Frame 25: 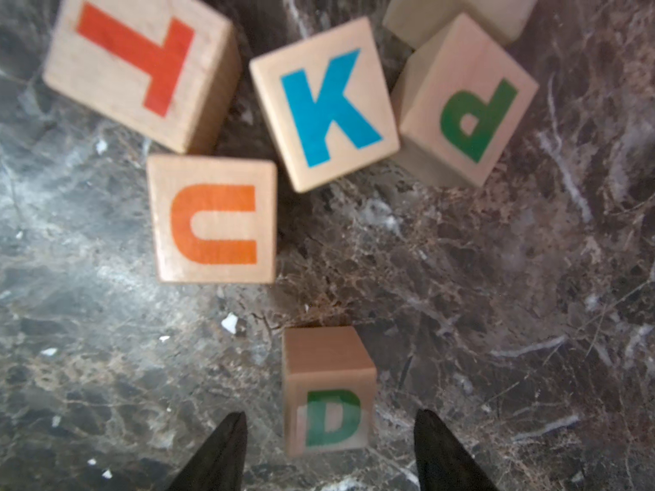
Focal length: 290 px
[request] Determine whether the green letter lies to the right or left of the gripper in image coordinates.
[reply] Right.
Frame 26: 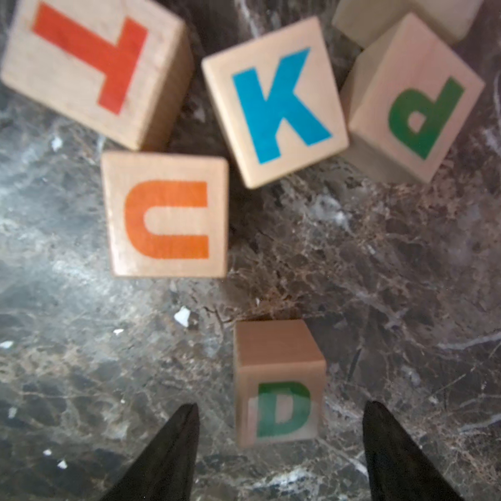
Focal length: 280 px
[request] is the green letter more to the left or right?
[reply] Right.
